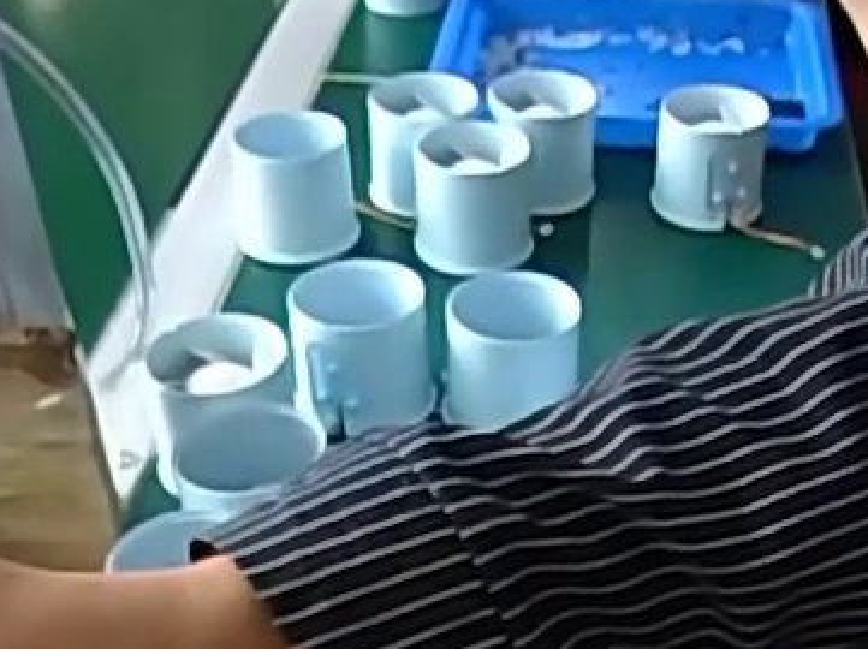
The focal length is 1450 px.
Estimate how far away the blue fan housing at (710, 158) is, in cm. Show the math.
Edge pixels: (709, 83), (709, 234)
Real size ≈ 7.3 cm
Apparent size = 234 - 83 = 151 px
Depth = focal length · real size / apparent size = 1450 · 7.3 / 151 = 70.1 cm
